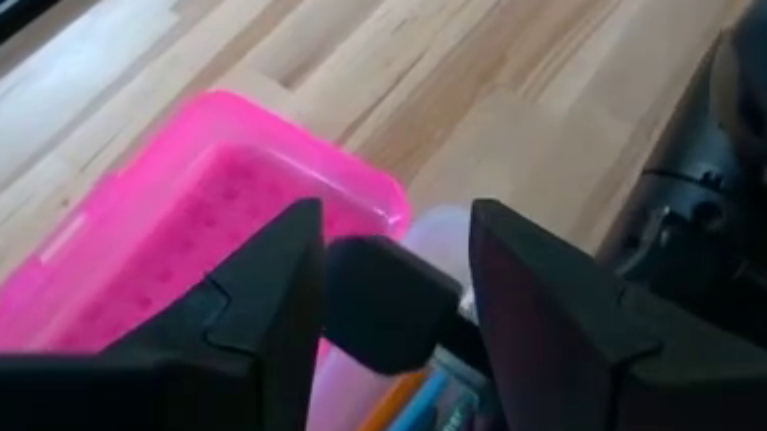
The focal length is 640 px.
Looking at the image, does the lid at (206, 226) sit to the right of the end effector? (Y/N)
N

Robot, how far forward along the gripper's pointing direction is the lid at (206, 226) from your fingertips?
about 0.198 m

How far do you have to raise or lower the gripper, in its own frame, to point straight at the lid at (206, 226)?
0.109 m down

